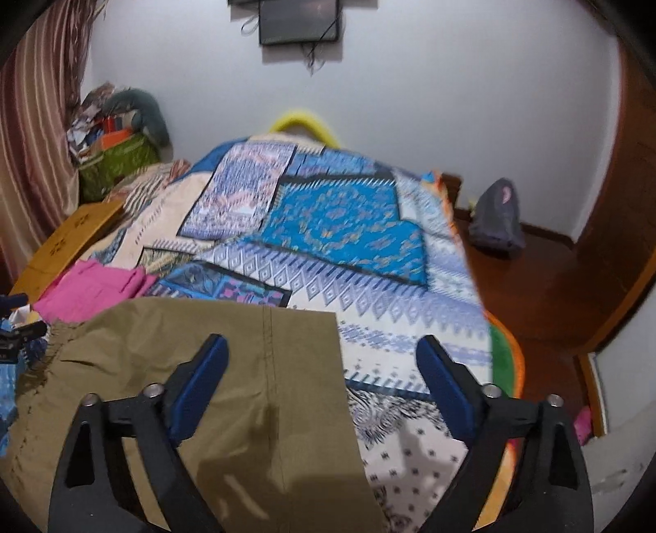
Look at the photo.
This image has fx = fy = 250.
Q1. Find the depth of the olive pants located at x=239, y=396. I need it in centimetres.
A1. Looks like 17.7 centimetres.

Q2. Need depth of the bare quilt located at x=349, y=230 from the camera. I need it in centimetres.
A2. About 33.8 centimetres.

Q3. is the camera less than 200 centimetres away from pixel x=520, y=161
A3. Yes.

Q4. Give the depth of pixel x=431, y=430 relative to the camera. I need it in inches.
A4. Close to 7.2 inches.

